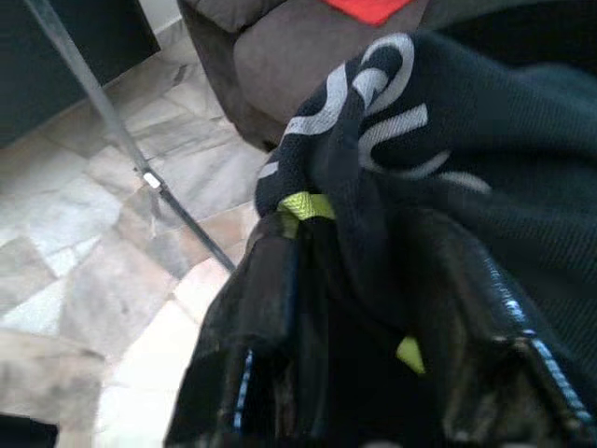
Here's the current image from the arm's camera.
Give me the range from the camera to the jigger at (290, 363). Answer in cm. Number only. Not in frame.
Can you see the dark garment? Yes.
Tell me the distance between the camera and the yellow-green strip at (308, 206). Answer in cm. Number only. 8.6
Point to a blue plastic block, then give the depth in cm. Not in the image.
